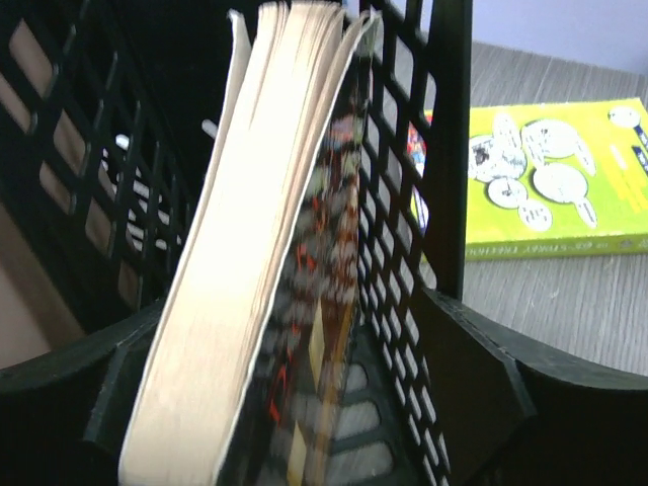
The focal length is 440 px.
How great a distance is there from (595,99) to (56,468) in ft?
1.581

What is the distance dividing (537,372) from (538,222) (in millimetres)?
250

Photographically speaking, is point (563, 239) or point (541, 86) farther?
point (541, 86)

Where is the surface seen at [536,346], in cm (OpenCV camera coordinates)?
(4.6, 2.2, 9.4)

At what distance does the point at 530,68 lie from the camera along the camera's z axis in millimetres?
443

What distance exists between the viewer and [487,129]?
352 mm

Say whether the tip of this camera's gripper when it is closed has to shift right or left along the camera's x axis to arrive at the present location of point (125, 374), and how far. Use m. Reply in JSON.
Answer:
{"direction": "left", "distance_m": 0.036}

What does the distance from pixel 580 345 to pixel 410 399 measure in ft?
0.426

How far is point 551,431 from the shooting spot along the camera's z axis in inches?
2.78

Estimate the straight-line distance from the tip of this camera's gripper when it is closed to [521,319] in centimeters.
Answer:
19.1

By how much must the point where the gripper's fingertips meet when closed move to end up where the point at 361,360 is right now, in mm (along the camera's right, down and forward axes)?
(28, 53, 116)

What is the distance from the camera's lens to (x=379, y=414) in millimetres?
250

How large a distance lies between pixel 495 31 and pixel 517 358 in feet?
1.644

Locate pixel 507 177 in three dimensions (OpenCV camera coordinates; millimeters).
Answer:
(135, -48, 323)

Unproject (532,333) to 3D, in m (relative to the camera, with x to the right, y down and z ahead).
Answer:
(0.131, 0.057, 0.276)

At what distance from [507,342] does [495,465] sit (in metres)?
0.026

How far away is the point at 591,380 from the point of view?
0.071 metres

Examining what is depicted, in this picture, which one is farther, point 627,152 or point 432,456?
point 627,152

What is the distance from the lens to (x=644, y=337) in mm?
270

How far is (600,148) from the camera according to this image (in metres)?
0.333

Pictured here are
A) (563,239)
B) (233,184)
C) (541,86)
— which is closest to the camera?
(233,184)

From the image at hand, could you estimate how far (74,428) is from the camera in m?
0.073

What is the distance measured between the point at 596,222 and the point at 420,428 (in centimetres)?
19.3

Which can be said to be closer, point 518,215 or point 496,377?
point 496,377

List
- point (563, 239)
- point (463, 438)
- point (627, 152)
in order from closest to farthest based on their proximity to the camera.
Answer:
point (463, 438)
point (563, 239)
point (627, 152)

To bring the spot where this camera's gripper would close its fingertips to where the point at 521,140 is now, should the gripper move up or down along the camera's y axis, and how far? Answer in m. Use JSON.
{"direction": "up", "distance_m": 0.099}

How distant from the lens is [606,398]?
0.057m
